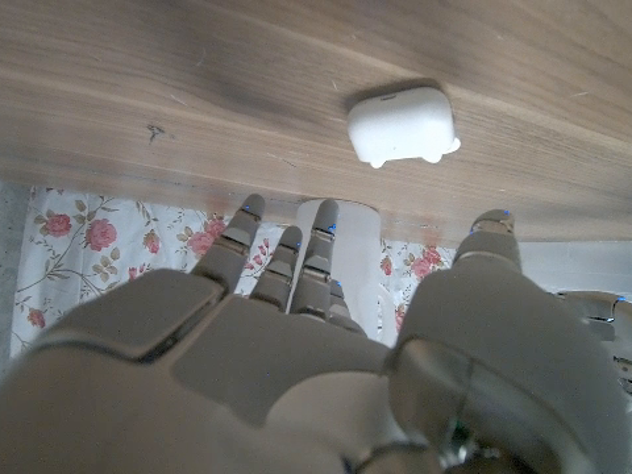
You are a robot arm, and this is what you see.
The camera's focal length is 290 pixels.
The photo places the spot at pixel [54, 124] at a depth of 28.8cm.
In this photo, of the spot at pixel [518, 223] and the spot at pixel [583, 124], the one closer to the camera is the spot at pixel [583, 124].
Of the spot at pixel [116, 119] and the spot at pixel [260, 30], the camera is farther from the spot at pixel [116, 119].
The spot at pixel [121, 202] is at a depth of 70.4cm.
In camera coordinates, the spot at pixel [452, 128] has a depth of 15.5cm.
